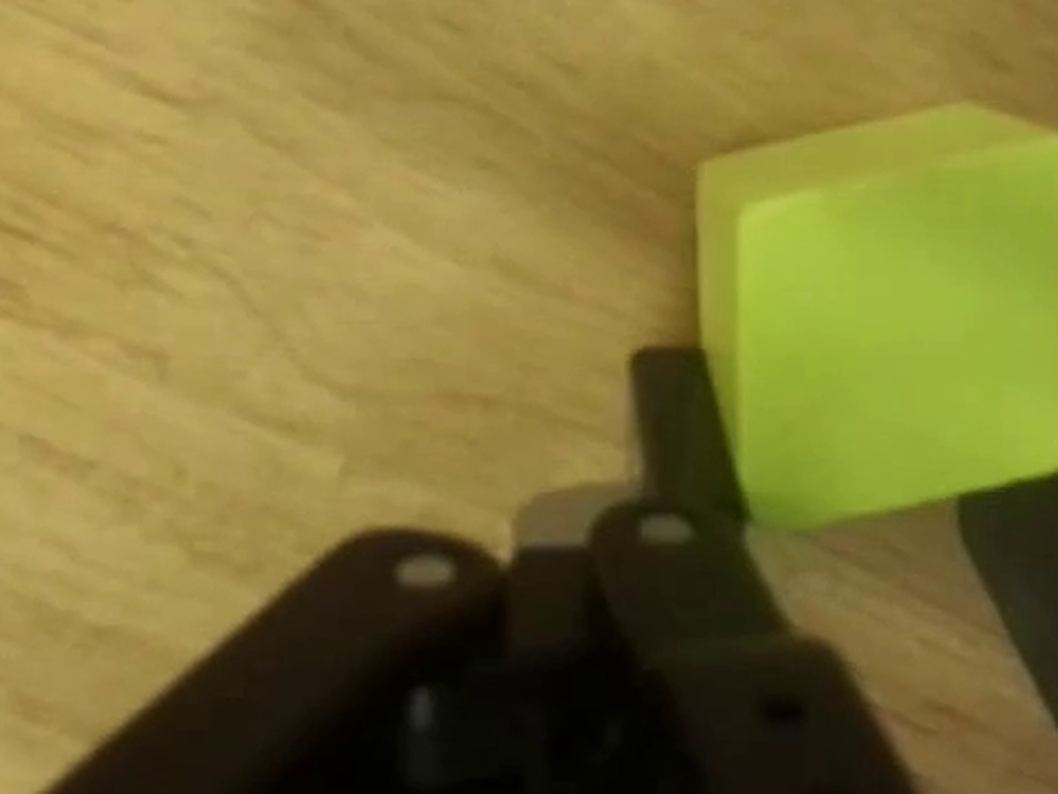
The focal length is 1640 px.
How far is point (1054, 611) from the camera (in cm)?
14.3
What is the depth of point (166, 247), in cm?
17.7
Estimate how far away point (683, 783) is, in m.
0.095
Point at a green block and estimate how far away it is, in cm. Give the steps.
Position in the image: (886, 233)
Opposite edges: (867, 123), (950, 494)
Apparent size = √((950 − 867)² + (494 − 123)²) = 380 px
Real size ≈ 3.5 cm
Depth = focal length × real size / apparent size = 1640 × 3.5 / 380 = 15.1 cm
